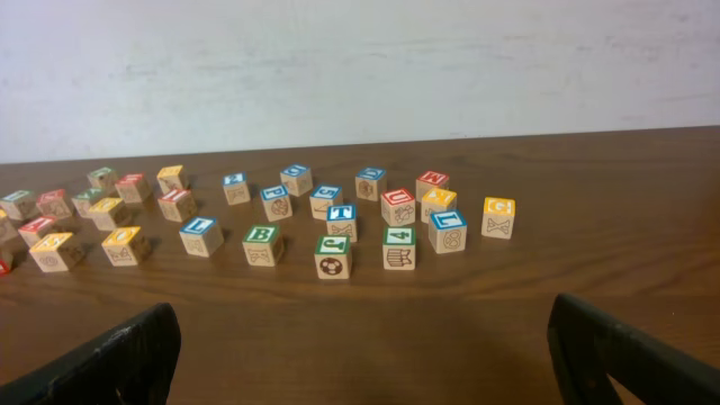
### Now find how far the surface at (x=442, y=206) is from the surface at (x=36, y=340). Report lengths in centimetres. Just the number.
39.5

### What distance separates the surface at (x=581, y=210) from the camera in centimetres? Just the number.
41.1

### Tell me which of the surface at (x=387, y=45) and the surface at (x=57, y=115) is more distant from the lens.
surface at (x=57, y=115)

### Distance, the surface at (x=234, y=176) to the surface at (x=581, y=210) in centimetres? Just the number.
42.6

### Tell me the distance from the camera to the surface at (x=311, y=205). Report lengths in centimetres. Just the number.
43.0

### Determine whether the surface at (x=36, y=340) or the surface at (x=234, y=176) is closer to the camera.
surface at (x=36, y=340)

